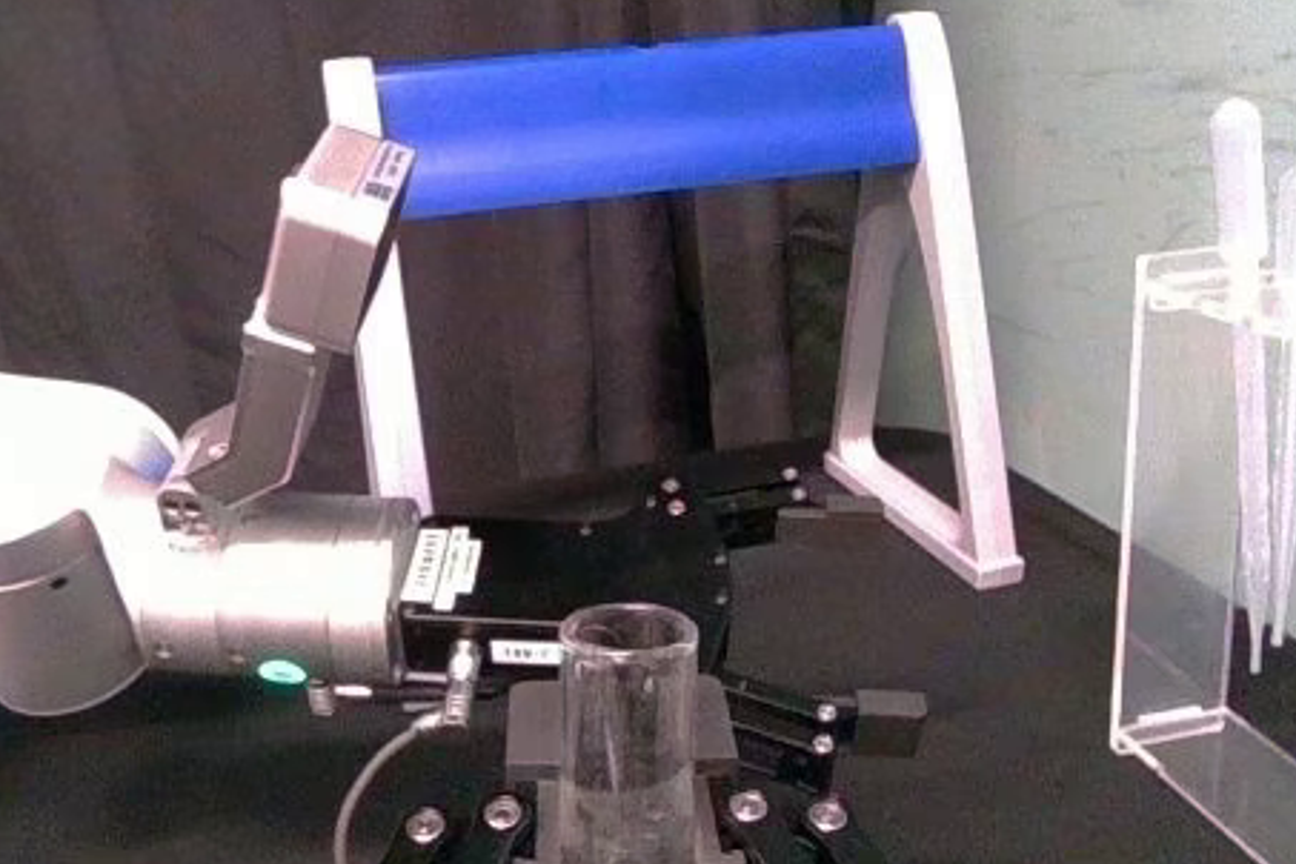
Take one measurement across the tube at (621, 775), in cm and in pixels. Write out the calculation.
Actual size ≈ 1.8 cm
Opposite edges: (559, 775), (696, 775)
Apparent size = 696 − 559 = 137 px
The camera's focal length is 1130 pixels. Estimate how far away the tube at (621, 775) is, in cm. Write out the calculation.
Depth = focal length × actual size / apparent size = 1130 × 1.8 / 137 = 14.8 cm
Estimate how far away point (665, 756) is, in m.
0.142
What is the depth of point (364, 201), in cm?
25.6
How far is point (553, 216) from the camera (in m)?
1.015
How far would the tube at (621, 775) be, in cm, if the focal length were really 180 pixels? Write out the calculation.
Depth = focal length × actual size / apparent size = 180 × 1.8 / 137 = 2.4 cm
